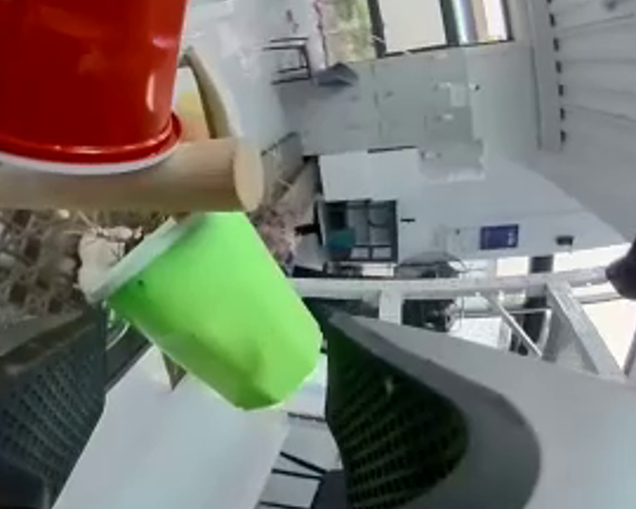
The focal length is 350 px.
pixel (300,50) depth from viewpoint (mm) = 3241
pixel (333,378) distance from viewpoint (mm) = 106
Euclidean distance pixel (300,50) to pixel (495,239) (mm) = 3064
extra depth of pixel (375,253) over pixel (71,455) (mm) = 4374
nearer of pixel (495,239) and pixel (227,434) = pixel (227,434)
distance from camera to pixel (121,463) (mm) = 545
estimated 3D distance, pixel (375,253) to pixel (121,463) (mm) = 4046
